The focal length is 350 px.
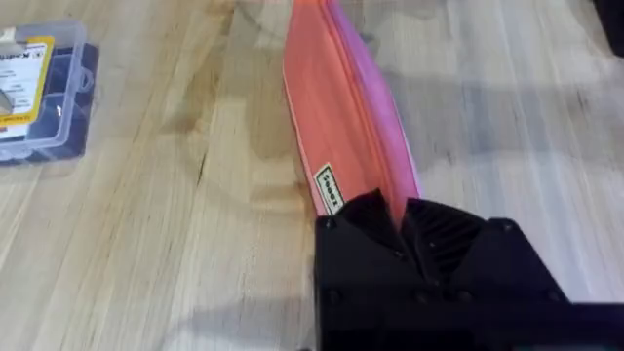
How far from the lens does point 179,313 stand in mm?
255

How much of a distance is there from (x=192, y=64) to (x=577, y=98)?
0.366 meters

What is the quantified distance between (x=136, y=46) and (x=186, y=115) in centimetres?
10.7

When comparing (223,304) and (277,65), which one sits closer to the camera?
(223,304)

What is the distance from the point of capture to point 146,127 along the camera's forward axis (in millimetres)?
323

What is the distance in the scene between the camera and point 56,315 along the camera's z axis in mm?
256

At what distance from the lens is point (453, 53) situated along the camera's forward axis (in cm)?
35.3

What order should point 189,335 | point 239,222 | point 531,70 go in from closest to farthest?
point 189,335 → point 239,222 → point 531,70

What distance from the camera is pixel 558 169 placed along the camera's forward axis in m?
0.298

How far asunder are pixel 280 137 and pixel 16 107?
216 mm

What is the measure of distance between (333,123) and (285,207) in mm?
92

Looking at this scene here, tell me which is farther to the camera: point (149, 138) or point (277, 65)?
point (277, 65)

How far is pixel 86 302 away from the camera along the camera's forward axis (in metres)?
0.260

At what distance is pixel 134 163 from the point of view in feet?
1.010

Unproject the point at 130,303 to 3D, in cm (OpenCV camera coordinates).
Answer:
(-13.1, 9.1, 25.9)

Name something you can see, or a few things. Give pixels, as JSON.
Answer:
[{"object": "clear plastic box", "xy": [40, 93]}]

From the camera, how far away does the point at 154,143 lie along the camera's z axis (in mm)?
315

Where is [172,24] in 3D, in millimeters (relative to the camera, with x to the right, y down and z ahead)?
(-145, -164, 376)
